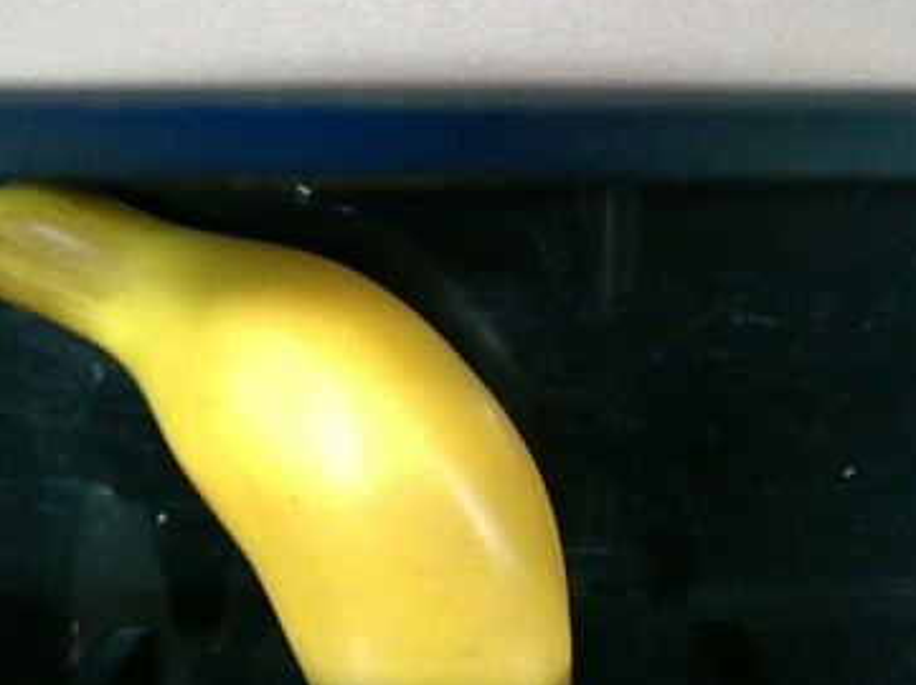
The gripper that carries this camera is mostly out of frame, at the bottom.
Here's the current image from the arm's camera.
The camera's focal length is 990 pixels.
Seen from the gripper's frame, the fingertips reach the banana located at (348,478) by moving one centimetre to the left, four centimetres up and four centimetres back.
